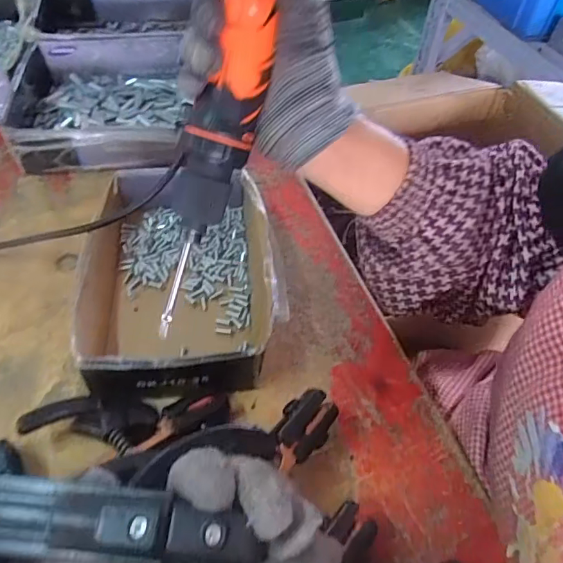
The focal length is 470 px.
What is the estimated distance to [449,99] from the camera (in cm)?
75.3

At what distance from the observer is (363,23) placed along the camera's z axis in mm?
2247

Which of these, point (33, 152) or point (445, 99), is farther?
point (445, 99)

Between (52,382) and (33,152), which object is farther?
(33,152)

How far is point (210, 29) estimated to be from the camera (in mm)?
232

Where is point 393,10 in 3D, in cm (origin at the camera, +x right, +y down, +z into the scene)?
(56.7, -136.2, 219.0)

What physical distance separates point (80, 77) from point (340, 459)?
53.8cm

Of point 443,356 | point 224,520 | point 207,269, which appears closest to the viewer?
point 224,520

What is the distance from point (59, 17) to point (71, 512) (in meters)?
0.684

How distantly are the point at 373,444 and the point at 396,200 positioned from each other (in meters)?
0.176

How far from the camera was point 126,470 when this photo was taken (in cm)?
29.7

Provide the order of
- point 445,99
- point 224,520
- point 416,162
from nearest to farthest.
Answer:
point 224,520 < point 416,162 < point 445,99

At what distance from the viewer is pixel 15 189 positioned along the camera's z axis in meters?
0.483

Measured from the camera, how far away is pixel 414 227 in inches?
12.28

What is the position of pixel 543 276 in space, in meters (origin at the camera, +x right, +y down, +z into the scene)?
(0.180, -0.005, 0.324)

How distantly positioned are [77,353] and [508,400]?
0.911 feet

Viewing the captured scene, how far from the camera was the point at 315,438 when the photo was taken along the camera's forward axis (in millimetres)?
318

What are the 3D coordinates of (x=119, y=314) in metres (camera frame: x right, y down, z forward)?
(-0.135, 0.025, 0.406)

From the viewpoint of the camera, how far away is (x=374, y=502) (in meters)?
0.337

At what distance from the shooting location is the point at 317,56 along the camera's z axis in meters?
0.233

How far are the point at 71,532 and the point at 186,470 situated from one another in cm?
5.7

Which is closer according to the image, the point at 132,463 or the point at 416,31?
the point at 132,463

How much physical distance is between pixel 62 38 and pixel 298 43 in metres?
0.457
